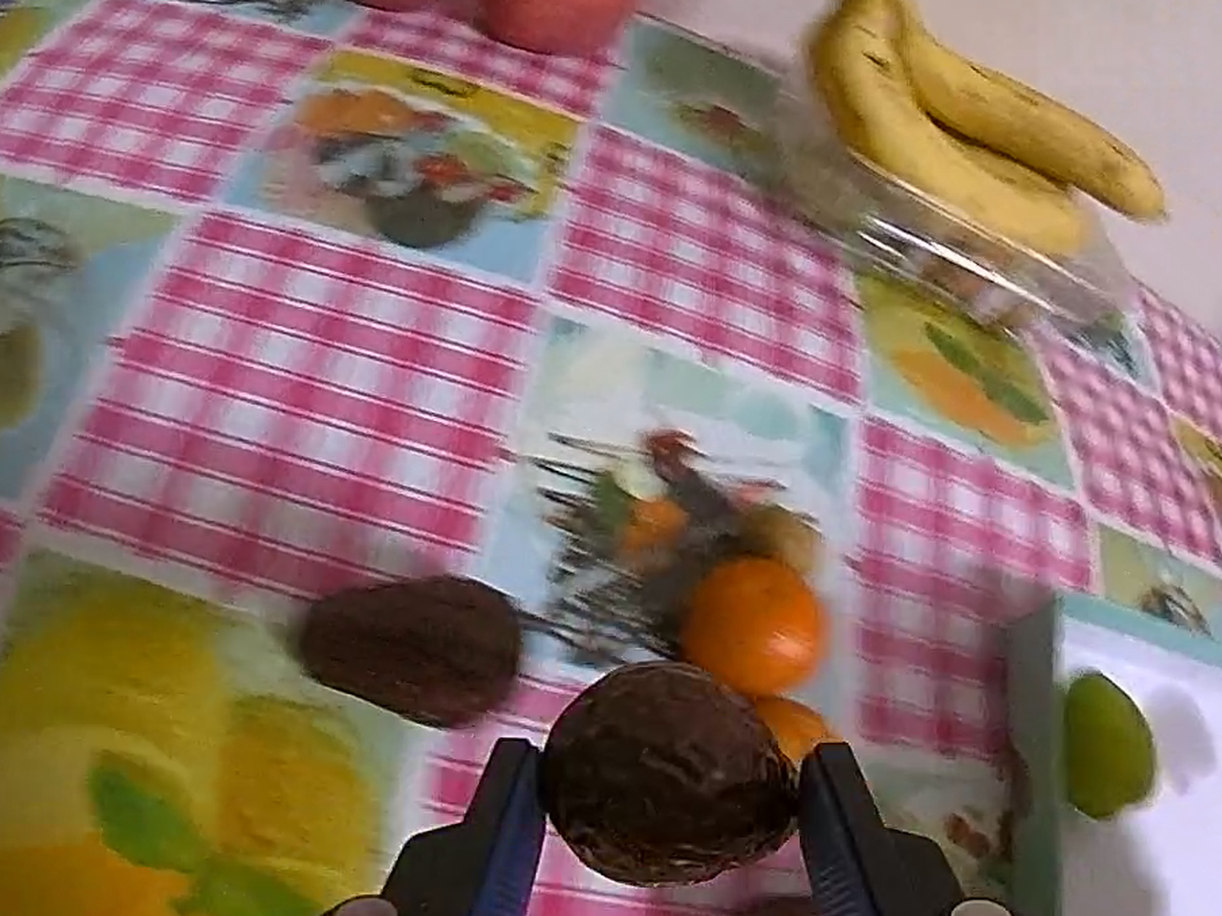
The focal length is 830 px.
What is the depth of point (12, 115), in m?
0.217
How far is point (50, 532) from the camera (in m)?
0.178
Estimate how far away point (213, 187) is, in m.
0.241
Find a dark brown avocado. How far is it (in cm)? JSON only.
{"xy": [663, 773], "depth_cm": 10.6}
